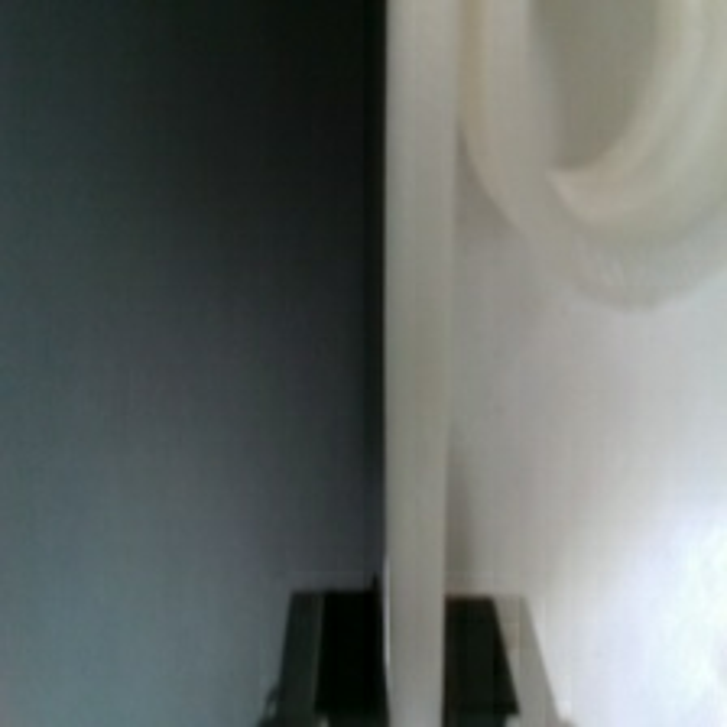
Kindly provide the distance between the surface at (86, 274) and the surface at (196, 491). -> The distance of the surface at (86, 274) from the surface at (196, 491) is about 0.032 meters.
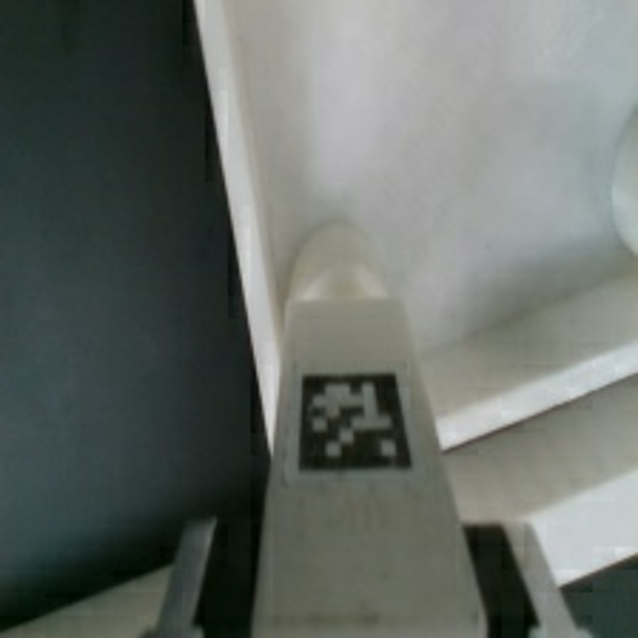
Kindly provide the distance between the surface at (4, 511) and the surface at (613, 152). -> The distance of the surface at (4, 511) from the surface at (613, 152) is about 0.230 meters.
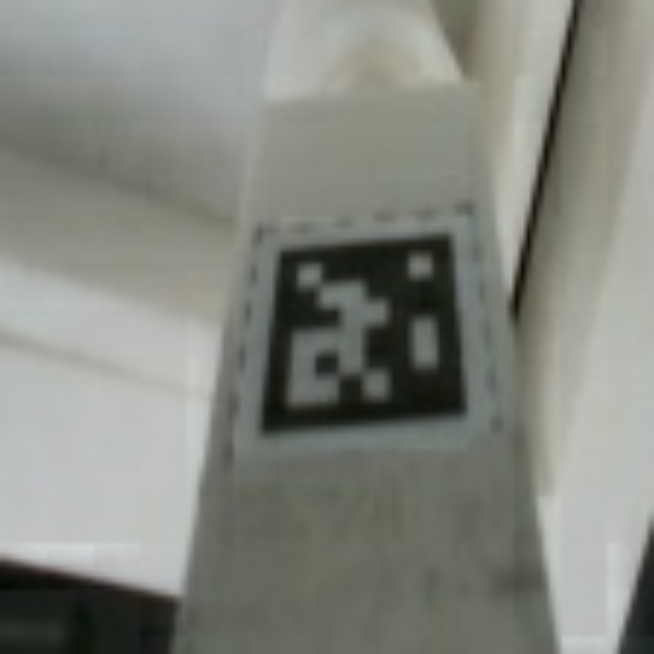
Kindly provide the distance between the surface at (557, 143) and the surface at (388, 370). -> The distance of the surface at (557, 143) from the surface at (388, 370) is about 0.075 meters.
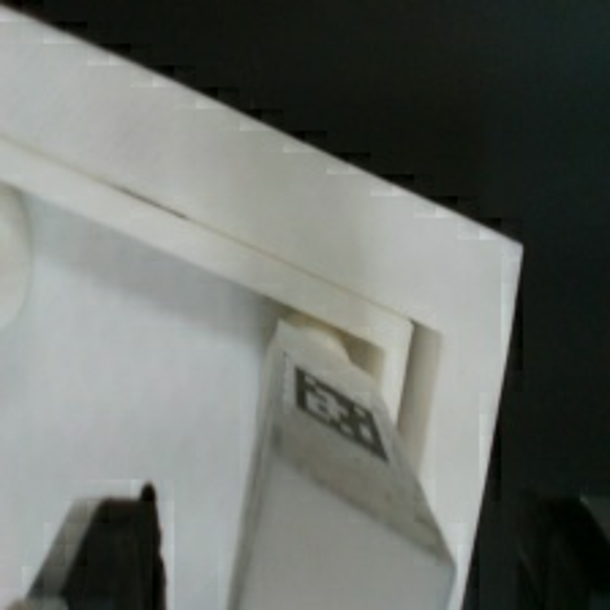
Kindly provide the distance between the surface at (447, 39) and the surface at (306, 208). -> The distance of the surface at (447, 39) from the surface at (306, 208) is about 0.066 meters.
